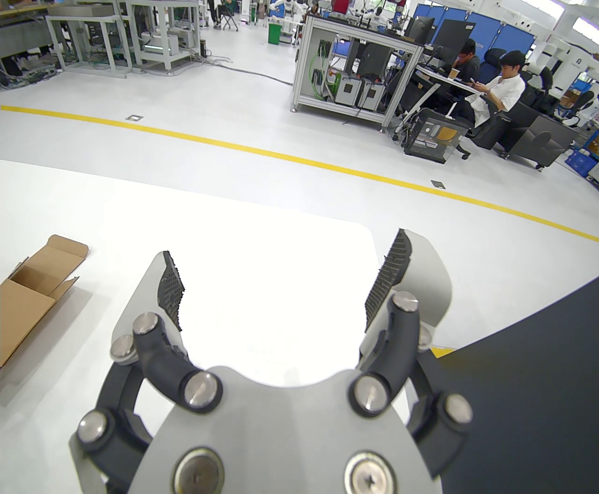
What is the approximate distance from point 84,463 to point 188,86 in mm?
3557

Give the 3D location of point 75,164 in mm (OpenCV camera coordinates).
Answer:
(-1495, -531, 1508)

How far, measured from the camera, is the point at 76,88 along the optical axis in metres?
2.383

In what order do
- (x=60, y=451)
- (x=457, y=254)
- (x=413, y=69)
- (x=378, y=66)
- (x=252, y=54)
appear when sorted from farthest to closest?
(x=252, y=54) → (x=378, y=66) → (x=413, y=69) → (x=457, y=254) → (x=60, y=451)

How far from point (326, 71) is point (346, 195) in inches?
67.10

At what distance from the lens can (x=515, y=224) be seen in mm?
1861

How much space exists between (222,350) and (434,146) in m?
2.893

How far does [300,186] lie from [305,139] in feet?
2.650

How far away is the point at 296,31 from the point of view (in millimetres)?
5577

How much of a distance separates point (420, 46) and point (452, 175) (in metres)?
1.332

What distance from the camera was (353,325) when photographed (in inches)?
13.33

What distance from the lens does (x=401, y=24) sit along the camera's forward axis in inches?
90.54

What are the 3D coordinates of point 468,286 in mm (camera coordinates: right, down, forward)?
(1086, 282, 1311)

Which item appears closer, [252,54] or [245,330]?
[245,330]

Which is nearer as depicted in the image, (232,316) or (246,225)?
(232,316)

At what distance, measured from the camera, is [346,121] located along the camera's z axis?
8.961 ft

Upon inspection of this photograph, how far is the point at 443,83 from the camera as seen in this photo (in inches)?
85.33

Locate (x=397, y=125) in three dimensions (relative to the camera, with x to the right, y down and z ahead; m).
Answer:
(1.308, -1.401, 2.664)

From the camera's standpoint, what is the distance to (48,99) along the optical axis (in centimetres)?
213.9

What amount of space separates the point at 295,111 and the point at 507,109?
229.5 centimetres

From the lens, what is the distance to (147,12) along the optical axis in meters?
2.847

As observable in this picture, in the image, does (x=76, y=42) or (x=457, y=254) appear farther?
(x=76, y=42)

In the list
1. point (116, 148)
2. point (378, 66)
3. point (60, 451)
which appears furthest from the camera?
point (378, 66)
